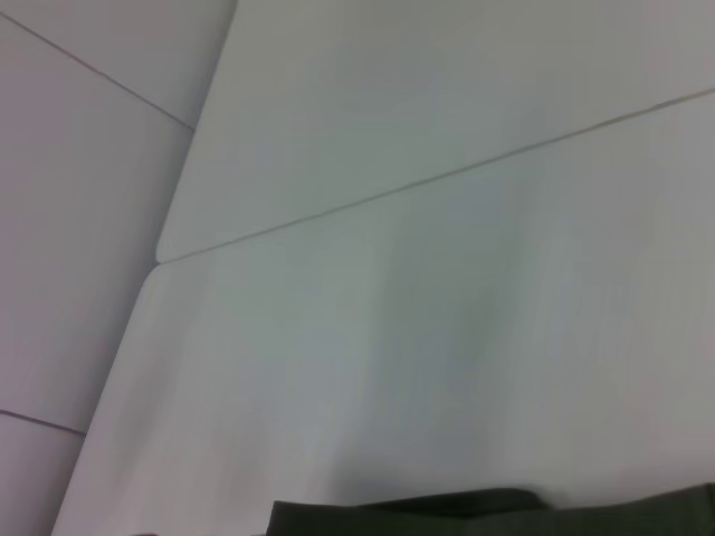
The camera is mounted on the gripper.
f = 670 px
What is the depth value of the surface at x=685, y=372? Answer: 27.5 centimeters.
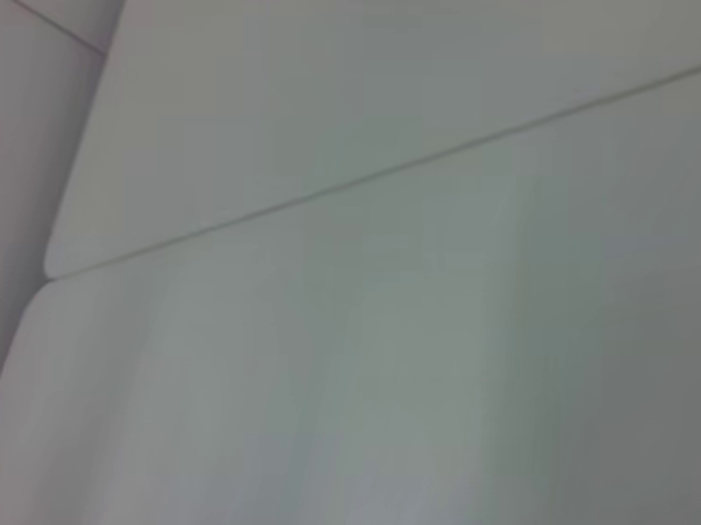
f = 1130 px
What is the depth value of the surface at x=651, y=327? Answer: 34.9 centimeters.
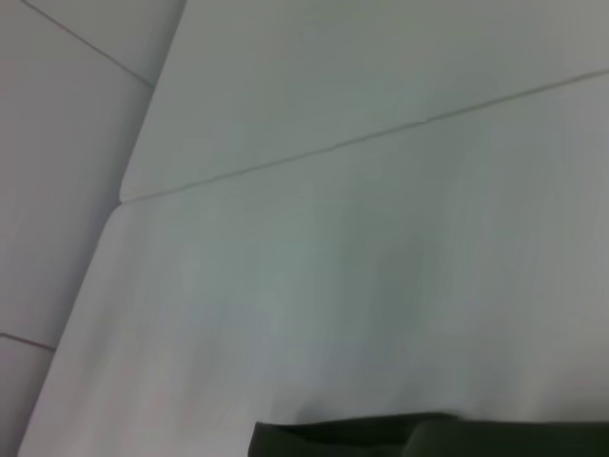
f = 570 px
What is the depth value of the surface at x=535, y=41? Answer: 35.8 centimeters.
